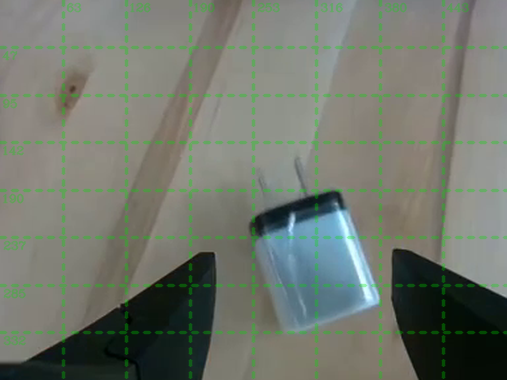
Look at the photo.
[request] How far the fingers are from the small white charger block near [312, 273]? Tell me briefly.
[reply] About 0.011 meters from the small white charger block near [312, 273].
